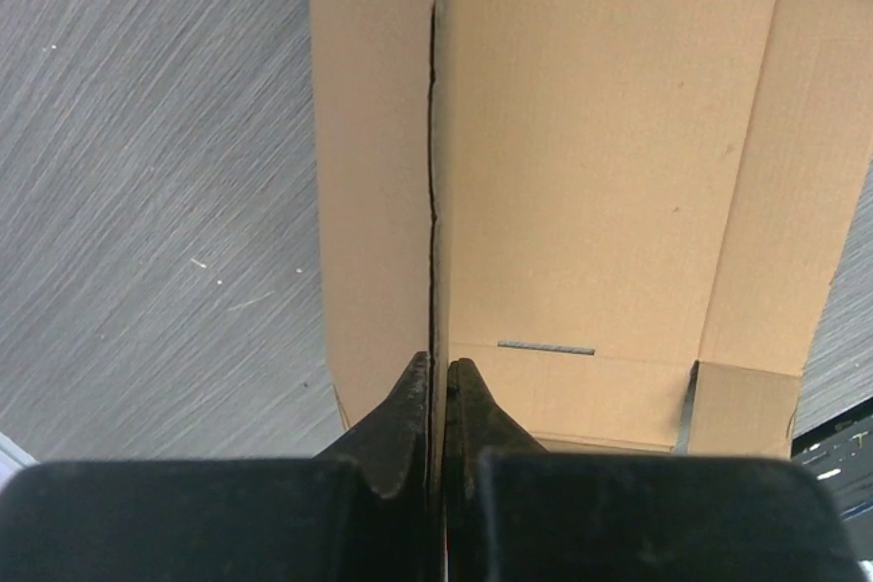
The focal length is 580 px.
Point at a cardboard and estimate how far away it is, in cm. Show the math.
Position in the image: (597, 130)
Edge pixels: (321, 212), (850, 212)
Span in the image = 850 - 321 = 529 px
True span ≈ 30.0 cm
Depth = focal length × true span / span in the image = 580 × 30.0 / 529 = 32.9 cm
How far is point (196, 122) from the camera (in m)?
0.336
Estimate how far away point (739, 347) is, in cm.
35.3
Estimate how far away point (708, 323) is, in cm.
35.1
